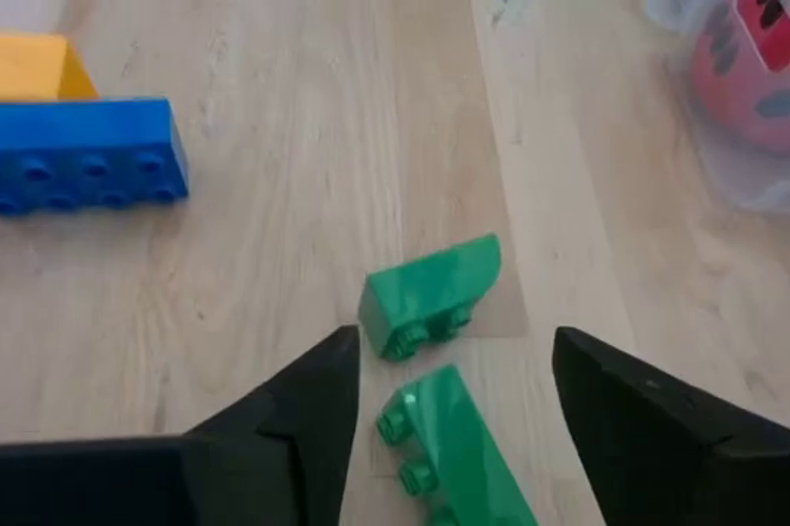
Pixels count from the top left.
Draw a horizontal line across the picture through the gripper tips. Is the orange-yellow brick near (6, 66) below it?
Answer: No.
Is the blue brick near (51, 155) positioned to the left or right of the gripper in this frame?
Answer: Left.
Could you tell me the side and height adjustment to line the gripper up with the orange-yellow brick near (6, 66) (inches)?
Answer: Left 5.8 inches, up 2.5 inches.
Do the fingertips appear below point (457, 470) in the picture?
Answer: No.
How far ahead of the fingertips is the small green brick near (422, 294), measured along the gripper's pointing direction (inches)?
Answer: 1.5 inches.
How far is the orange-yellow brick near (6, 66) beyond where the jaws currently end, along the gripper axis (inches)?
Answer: 2.9 inches.
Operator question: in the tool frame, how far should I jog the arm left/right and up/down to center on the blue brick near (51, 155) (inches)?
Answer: Left 4.9 inches, up 1.4 inches.
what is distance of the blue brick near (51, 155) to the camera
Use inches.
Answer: 5.8 inches.
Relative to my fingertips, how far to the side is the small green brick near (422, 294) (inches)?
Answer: Left 0.3 inches.
